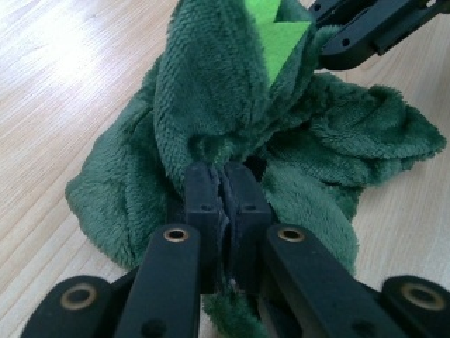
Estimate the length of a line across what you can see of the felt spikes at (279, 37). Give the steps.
True size ≈ 1.6 cm
Opposite edges: (261, 42), (306, 30)
Size in the image = √((306 - 261)² + (42 - 30)²) = 47 px
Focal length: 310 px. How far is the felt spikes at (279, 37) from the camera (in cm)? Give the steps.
Depth = focal length × true size / size in the image = 310 × 1.6 / 47 = 10.6 cm
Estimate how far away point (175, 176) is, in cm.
9.7
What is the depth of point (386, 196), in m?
0.162
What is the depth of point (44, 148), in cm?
18.9
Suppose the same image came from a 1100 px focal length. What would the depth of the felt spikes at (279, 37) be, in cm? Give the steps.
Depth = focal length × true size / size in the image = 1100 × 1.6 / 47 = 37.4 cm
